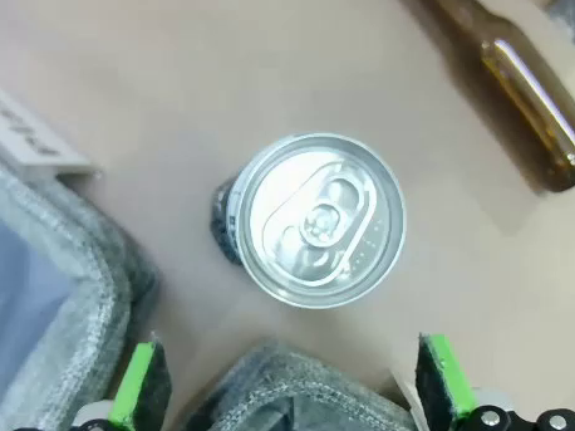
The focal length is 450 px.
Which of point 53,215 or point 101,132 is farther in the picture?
point 101,132

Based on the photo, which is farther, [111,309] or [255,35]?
[255,35]

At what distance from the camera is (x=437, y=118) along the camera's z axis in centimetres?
28.6

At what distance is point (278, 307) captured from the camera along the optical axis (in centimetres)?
25.3

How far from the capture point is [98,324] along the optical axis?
0.471 feet

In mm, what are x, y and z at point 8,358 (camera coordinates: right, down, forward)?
(-158, 81, 217)

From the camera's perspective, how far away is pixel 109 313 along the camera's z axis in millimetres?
145

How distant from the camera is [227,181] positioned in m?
0.256

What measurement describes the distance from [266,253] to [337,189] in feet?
0.093

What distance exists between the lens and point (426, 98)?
28.6cm

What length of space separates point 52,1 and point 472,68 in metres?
0.286

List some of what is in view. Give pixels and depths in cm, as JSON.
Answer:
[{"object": "brown bottle", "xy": [499, 65], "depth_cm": 25.4}, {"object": "black can", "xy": [310, 220], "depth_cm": 13.6}]

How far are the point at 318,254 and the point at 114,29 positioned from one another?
215mm

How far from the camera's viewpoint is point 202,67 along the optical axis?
0.266 metres

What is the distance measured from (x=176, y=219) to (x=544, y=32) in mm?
320

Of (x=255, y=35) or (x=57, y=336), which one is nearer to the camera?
(x=57, y=336)

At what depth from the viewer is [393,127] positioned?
11.00 inches

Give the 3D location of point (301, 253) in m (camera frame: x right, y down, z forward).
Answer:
(0.004, 0.011, 0.136)
